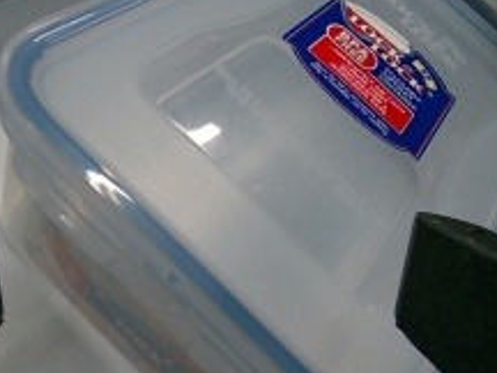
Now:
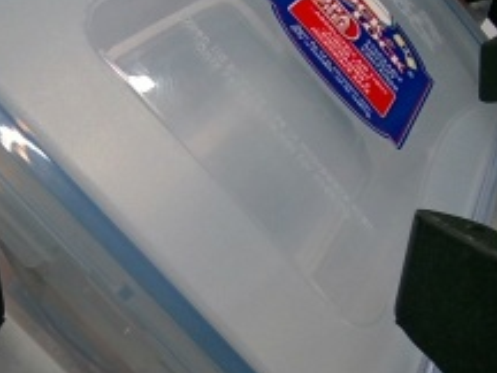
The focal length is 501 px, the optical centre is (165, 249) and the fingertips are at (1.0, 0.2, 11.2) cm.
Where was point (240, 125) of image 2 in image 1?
[266, 149]
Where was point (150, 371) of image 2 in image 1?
[194, 344]
